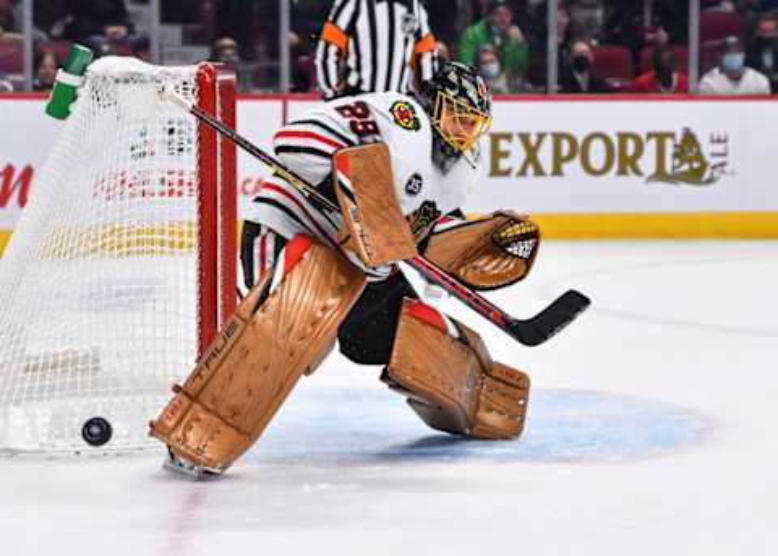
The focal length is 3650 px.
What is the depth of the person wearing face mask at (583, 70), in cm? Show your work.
Edge pixels: (583, 38), (583, 93)
True size ~ 25.9 cm
Apparent size = 93 - 38 = 55 px
Distance = focal length * true size / apparent size = 3650 * 25.9 / 55 = 1718.8 cm
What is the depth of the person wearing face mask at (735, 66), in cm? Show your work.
Edge pixels: (699, 82), (770, 82)
True size ~ 33.1 cm
Apparent size = 770 - 699 = 71 px
Distance = focal length * true size / apparent size = 3650 * 33.1 / 71 = 1701.6 cm
